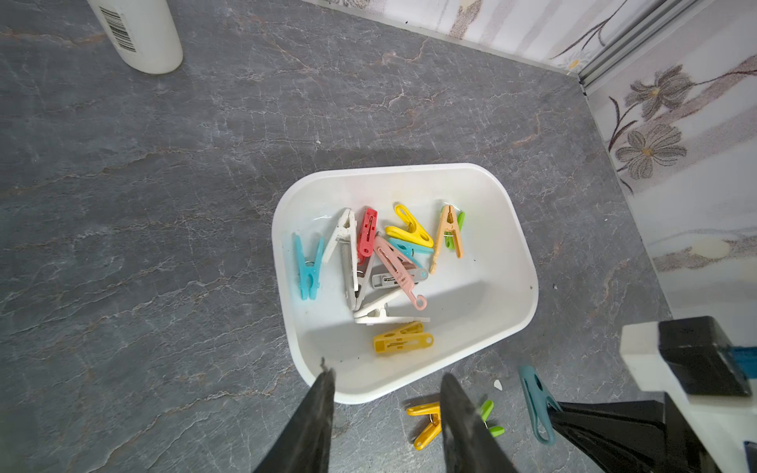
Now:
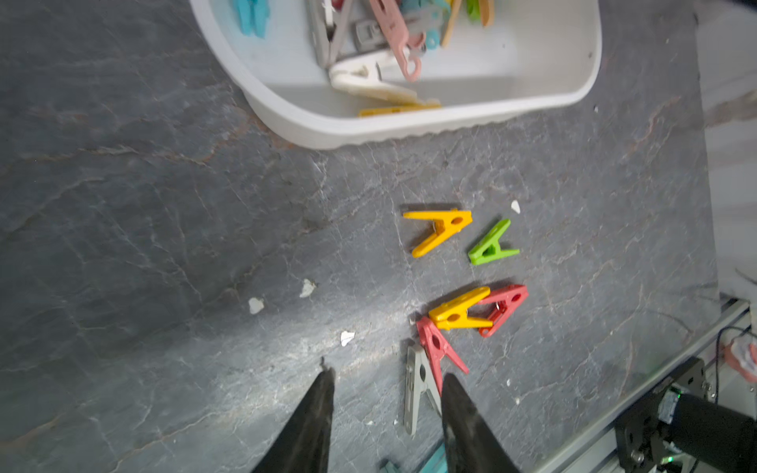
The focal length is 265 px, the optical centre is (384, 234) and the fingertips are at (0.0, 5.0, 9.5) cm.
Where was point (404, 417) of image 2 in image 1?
out of view
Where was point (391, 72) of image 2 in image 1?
[396, 300]
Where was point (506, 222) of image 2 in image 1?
[491, 403]
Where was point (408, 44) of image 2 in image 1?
[413, 288]
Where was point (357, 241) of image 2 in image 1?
[371, 439]
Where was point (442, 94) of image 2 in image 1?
[433, 308]
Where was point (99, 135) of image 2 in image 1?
[209, 387]
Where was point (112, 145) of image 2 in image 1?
[215, 392]
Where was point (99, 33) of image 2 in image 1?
[220, 318]
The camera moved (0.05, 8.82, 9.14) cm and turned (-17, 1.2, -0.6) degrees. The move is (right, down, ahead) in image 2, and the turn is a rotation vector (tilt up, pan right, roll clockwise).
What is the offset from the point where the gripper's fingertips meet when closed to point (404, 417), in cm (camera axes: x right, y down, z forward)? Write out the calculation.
In image 1: out of view, so can't triangulate
Depth by eye ≈ 19.0 cm
Right of the camera ≈ 1.4 cm
Down from the camera ≈ 12.4 cm
From the fingertips = (right, down, depth) - fingertips = (1.4, 12.4, 19.0) - (0.0, 5.0, 9.5) = (1.4, 7.4, 9.5) cm
Between the fingers? no
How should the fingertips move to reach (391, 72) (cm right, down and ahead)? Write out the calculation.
In image 1: (396, 300)
Lens distortion: small, but non-square pixels can throw off triangulation
Depth by eye ≈ 18.6 cm
Right of the camera ≈ 0.5 cm
Down from the camera ≈ -10.7 cm
From the fingertips = (right, down, depth) - fingertips = (0.5, -10.7, 18.6) - (0.0, 5.0, 9.5) = (0.5, -15.7, 9.1) cm
Between the fingers? no
